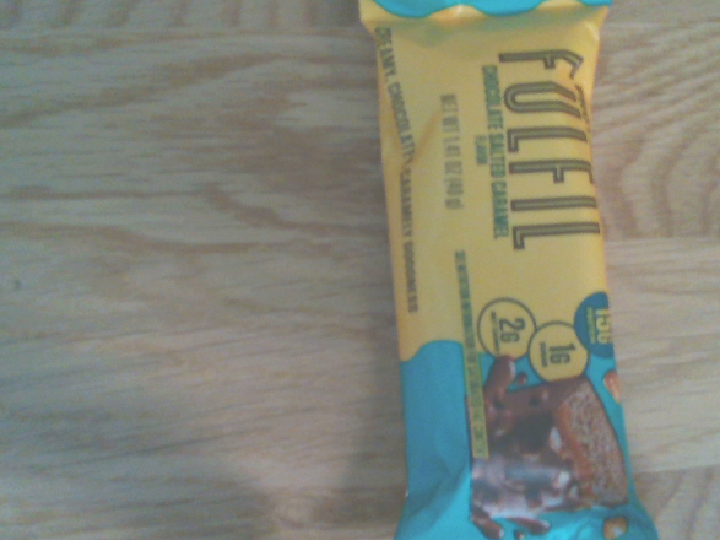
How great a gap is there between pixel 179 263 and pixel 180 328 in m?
0.014

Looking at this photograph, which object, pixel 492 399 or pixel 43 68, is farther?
pixel 43 68

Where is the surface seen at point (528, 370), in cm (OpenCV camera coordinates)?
(3.3, 2.0, 14.7)

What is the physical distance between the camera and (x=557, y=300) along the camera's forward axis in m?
0.148

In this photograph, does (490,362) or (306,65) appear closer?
(490,362)

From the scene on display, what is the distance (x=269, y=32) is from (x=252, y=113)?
19 millimetres

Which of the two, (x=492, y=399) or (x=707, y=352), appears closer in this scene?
(x=492, y=399)

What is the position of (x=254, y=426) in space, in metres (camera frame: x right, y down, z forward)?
(-0.023, 0.034, 0.161)

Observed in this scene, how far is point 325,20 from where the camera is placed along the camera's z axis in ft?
0.563

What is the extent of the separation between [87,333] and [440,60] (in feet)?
0.312

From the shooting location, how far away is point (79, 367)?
160mm

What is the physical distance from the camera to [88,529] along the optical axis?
157 mm

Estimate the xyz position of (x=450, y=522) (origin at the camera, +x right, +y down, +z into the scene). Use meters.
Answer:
(0.018, 0.049, 0.145)

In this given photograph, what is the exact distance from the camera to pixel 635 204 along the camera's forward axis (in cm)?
17.1

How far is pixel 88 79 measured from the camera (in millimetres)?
167

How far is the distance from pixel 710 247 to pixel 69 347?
0.145 metres

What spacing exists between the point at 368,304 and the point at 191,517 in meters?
0.058

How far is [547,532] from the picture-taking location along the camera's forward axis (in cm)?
14.7

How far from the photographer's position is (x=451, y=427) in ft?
0.477

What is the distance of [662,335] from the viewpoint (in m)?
0.169

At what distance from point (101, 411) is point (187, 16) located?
0.090 meters
